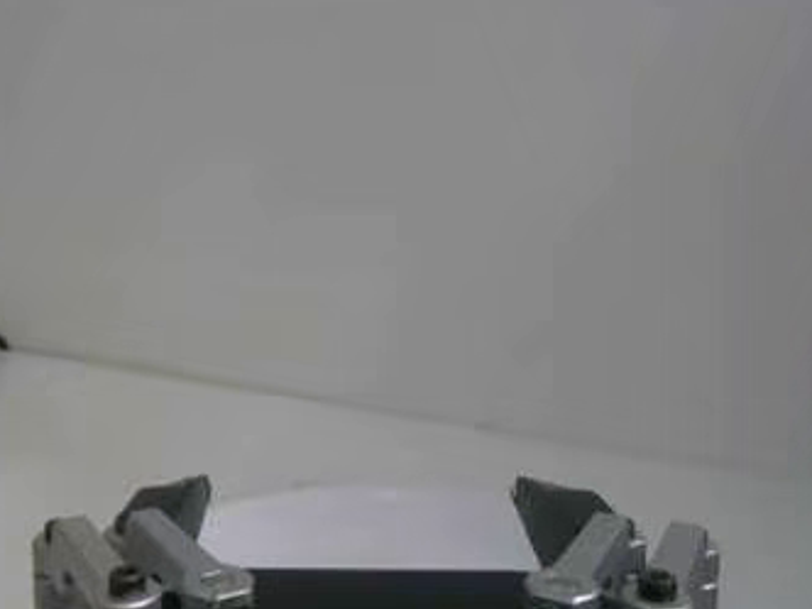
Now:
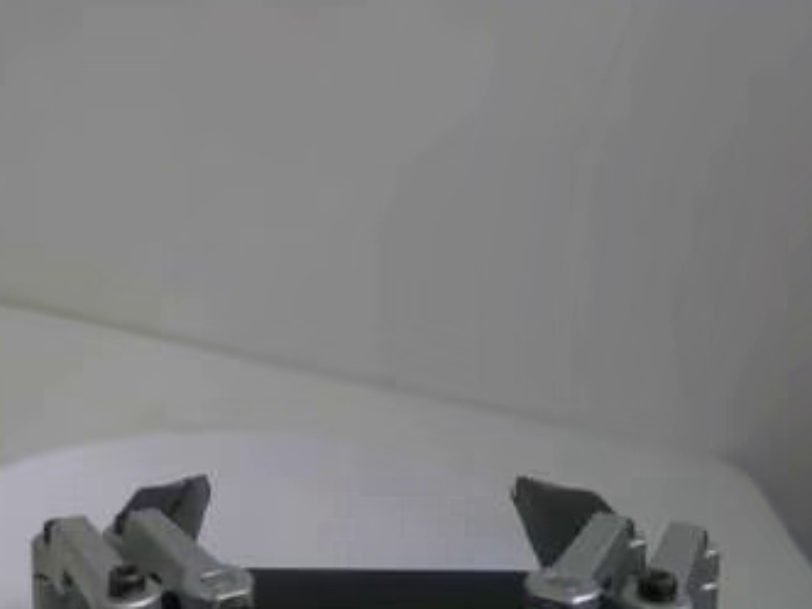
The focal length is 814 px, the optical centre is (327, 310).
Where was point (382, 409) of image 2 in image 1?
[491, 451]
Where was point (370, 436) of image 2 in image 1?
[484, 480]
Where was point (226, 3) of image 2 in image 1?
[312, 60]
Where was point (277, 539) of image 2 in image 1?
hidden
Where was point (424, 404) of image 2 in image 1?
[531, 444]
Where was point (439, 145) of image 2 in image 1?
[532, 184]
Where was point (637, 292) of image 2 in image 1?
[746, 318]
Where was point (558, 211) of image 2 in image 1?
[659, 242]
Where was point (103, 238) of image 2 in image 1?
[199, 295]
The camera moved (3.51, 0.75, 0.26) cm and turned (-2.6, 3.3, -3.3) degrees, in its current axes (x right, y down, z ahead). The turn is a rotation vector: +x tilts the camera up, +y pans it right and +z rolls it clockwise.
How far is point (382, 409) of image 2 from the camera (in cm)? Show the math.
Match in image 1: (491, 451)
Lens distortion: small
Without the rotation = (491, 451) rotated by (2.6, -3.3, 3.3) degrees = (435, 420)
Parallax in x = 435 − 382 = 53 px
Pixels from centre = 435 − 327 = 108 px
Depth = (focal length × move right − pixels from centre × move ahead) / parallax = (814 × 3.51 − 108 × 0.26) / 53 = (2857.14 − 28.08) / 53 = 2829.06 / 53 = 53.4 cm
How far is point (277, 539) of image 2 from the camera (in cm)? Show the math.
Match in image 1: hidden, so can't triangulate
Depth ≈ 36.8 cm
